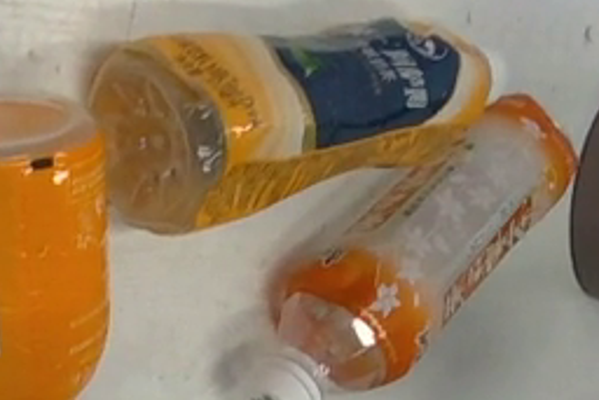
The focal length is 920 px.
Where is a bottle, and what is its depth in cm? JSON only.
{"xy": [359, 305], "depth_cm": 37.5}
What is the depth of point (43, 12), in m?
0.301
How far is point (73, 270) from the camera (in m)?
0.254
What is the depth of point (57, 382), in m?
0.267
